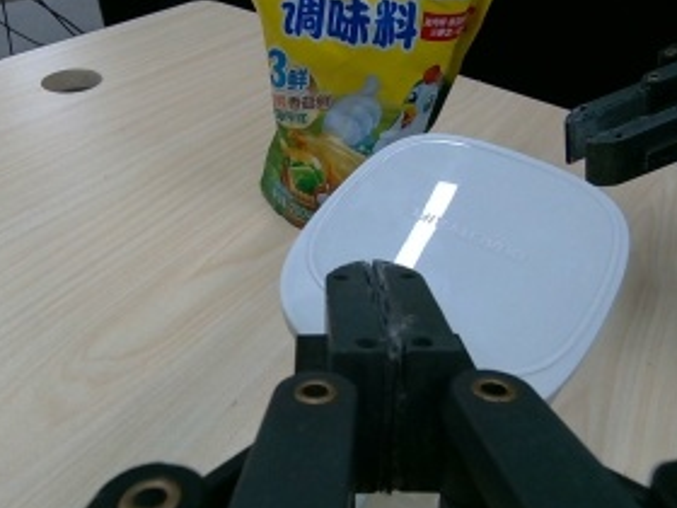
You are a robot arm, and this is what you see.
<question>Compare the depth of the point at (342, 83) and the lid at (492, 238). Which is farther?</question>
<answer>point at (342, 83)</answer>
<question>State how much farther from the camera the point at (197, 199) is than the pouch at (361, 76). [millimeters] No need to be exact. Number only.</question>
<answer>65</answer>
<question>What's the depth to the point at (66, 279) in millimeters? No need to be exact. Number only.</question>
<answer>274</answer>
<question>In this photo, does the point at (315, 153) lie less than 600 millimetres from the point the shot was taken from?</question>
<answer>yes</answer>
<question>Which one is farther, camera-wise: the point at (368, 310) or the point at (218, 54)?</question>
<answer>point at (218, 54)</answer>
